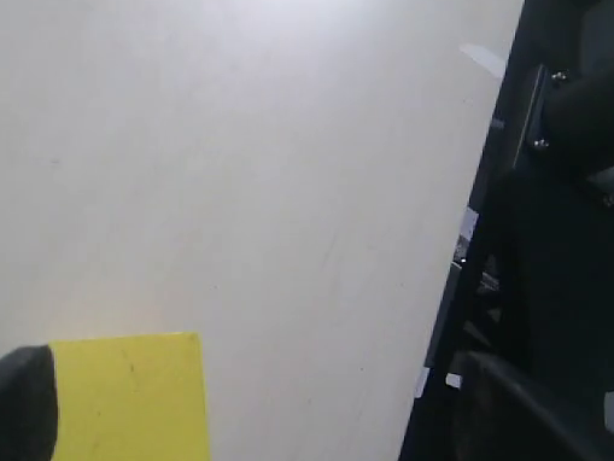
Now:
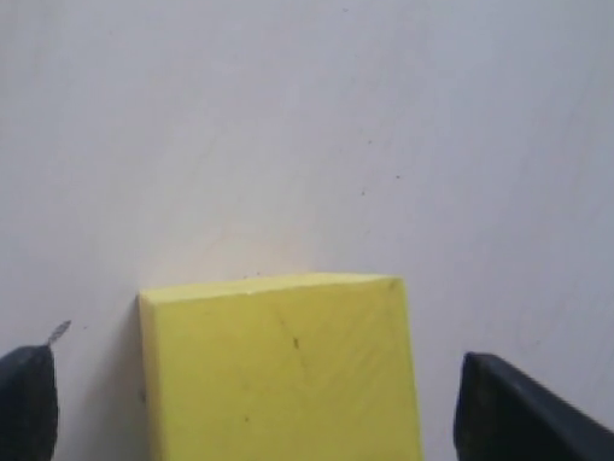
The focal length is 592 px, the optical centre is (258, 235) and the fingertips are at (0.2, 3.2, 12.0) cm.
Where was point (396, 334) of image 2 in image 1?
[193, 366]
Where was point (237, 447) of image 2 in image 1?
[92, 429]
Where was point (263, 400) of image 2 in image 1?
[110, 401]
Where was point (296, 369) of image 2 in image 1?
[131, 383]
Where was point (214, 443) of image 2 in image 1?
[78, 426]
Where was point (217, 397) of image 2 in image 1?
[82, 399]
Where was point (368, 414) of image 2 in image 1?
[174, 412]
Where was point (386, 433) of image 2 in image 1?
[185, 424]
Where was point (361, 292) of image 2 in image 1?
[173, 340]
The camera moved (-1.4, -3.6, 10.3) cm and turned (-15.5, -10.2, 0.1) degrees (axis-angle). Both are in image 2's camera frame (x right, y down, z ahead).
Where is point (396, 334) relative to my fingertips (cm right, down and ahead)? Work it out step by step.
Match in image 1: (193, 366)
Lens distortion: small
Without the rotation = (193, 366) rotated by (15.5, 10.2, -0.1) degrees = (300, 203)
Disparity in y = 203 - 334 = -131 px
Pixels from centre = 203 - 235 = -32 px
Depth = (focal length · move down - pixels from centre · move ahead) / disparity = (592 · (-3.6) - (-32) · 10.3) / (-131) = (-2131.2 - (-329.6)) / (-131) = -1801.6 / (-131) = 13.8 cm
Right of the camera = (x - centre x) · depth / focal length = (396 - 258) · 13.8 / 592 = 3.2 cm
Down from the camera = (y - centre y) · depth / focal length = (334 - 235) · 13.8 / 592 = 2.3 cm
Offset = (right, down, depth) - fingertips = (3.2, 2.3, 13.8) - (0.2, 3.2, 12.0) = (3.0, -0.9, 1.8) cm
Would closing now pinch that exact spot? no
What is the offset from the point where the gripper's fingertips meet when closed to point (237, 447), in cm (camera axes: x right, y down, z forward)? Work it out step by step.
Match in image 1: (92, 429)
Lens distortion: small
Without the rotation = (92, 429) rotated by (15.5, 10.2, -0.1) degrees = (207, 259)
Disparity in y = 259 - 447 = -188 px
Pixels from centre = 259 - 235 = 24 px
Depth = (focal length · move down - pixels from centre · move ahead) / disparity = (592 · (-3.6) - 24 · 10.3) / (-188) = (-2131.2 - 247.2) / (-188) = -2378.4 / (-188) = 12.7 cm
Right of the camera = (x - centre x) · depth / focal length = (237 - 258) · 12.7 / 592 = -0.5 cm
Down from the camera = (y - centre y) · depth / focal length = (447 - 235) · 12.7 / 592 = 4.5 cm
Offset = (right, down, depth) - fingertips = (-0.5, 4.5, 12.7) - (0.2, 3.2, 12.0) = (-0.7, 1.3, 0.7) cm
Would closing now pinch that exact spot? maybe
